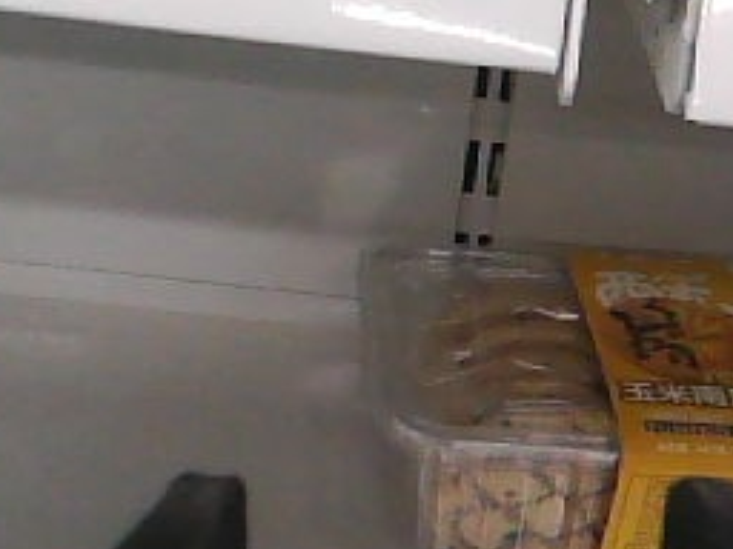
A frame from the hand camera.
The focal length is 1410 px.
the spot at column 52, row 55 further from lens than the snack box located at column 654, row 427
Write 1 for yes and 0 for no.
1

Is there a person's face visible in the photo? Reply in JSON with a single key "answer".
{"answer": "no"}

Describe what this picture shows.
A clear plastic container of light brown food with a yellow wrapper sits on a mostly empty grey shelf, with dark gripper tips at the bottom of the view.

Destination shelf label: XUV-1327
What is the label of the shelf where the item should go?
XUV-1327

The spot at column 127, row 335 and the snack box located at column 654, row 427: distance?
Approx. 0.299 meters.

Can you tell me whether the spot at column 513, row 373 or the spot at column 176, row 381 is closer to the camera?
The spot at column 513, row 373.

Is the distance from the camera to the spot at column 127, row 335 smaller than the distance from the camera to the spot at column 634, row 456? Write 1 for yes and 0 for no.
0

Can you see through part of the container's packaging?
Yes, part of the packaging is clear plastic.

